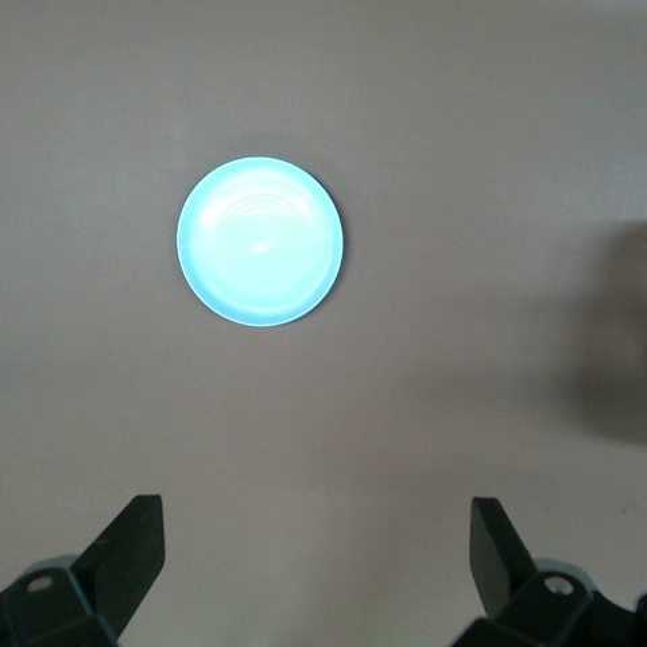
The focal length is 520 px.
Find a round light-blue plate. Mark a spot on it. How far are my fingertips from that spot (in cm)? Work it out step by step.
Where the fingertips would meet: pixel (316, 526), depth ≈ 16.4 cm
Round light-blue plate: pixel (259, 241), depth ≈ 58.7 cm
Ahead = object depth - fingertip depth = 58.7 - 16.4 = 42.3 cm
Right of the fingertips ≈ -9.0 cm
Down from the fingertips ≈ -16.0 cm
Total distance = sqrt(ahead^2 + right^2 + down^2) = sqrt(42.3^2 + (-9.0)^2 + (-16.0)^2) = 46.1 cm
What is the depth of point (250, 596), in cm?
67.0
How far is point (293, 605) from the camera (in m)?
0.669
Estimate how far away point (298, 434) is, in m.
0.630
